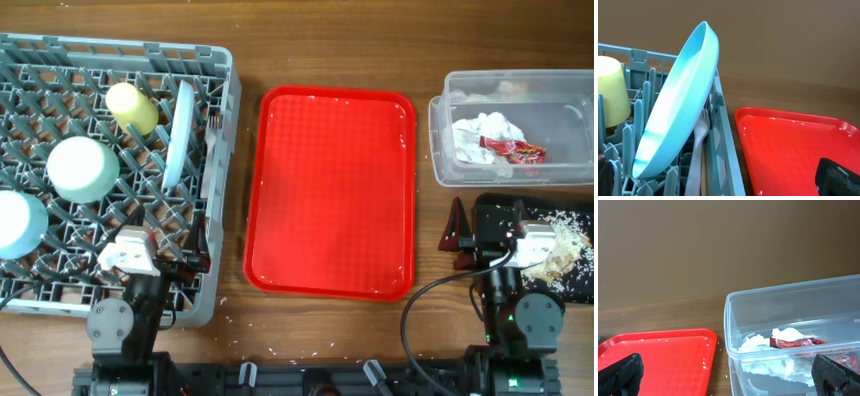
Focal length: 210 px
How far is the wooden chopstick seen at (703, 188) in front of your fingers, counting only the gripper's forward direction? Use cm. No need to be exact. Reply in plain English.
The along-axis distance from the fingertips to the wooden chopstick seen at (703, 188) works out to 11cm.
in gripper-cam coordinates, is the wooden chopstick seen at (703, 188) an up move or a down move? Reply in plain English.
In the camera picture, the jaws need to travel toward the wooden chopstick seen at (703, 188) by going down.
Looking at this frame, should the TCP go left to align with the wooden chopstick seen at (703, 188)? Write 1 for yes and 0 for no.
1
